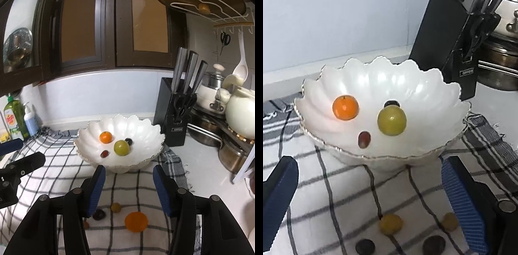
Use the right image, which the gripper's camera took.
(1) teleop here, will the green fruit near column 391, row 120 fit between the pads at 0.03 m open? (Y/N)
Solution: N
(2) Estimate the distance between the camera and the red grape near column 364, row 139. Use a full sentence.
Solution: The red grape near column 364, row 139 lies at roughly 0.358 m from the camera.
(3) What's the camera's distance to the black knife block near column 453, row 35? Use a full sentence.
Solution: From the lens, the black knife block near column 453, row 35 is about 0.400 m away.
